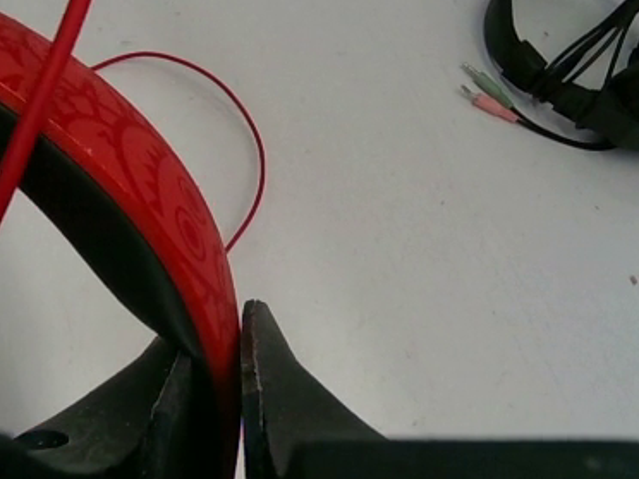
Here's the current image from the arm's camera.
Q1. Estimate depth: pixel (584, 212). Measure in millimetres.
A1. Pixel (584, 212) sits about 490 millimetres away.

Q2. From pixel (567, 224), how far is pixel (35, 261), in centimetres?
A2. That's roughly 35 centimetres.

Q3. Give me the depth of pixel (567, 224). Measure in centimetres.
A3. It's 48 centimetres away.

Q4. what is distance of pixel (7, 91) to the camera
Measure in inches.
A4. Close to 4 inches.

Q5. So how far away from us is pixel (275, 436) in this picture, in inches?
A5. Maybe 3 inches.

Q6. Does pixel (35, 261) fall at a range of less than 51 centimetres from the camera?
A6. yes

